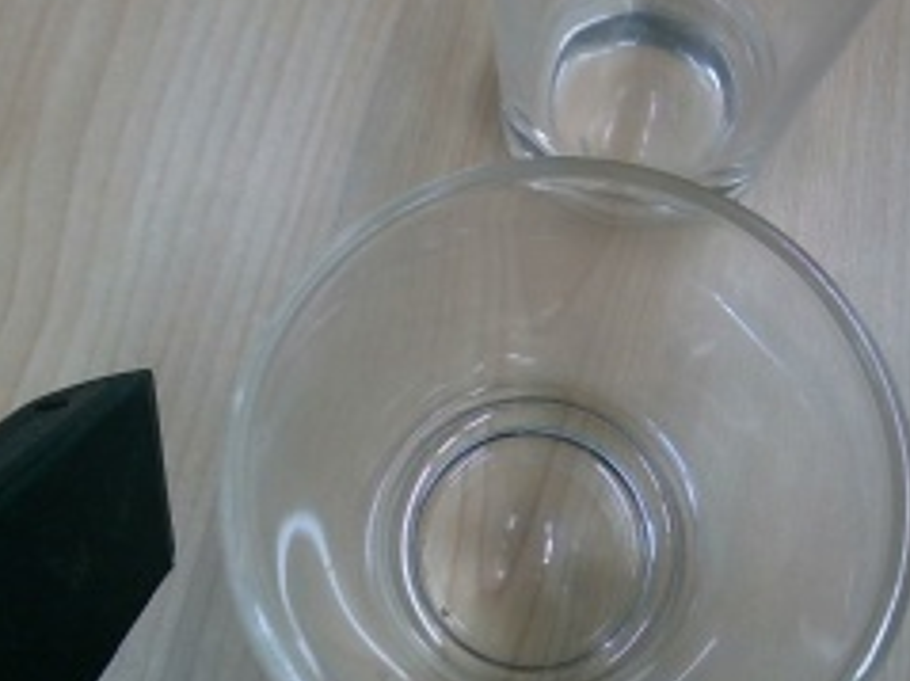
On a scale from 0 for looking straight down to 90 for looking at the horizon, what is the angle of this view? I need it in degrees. About 19 degrees.
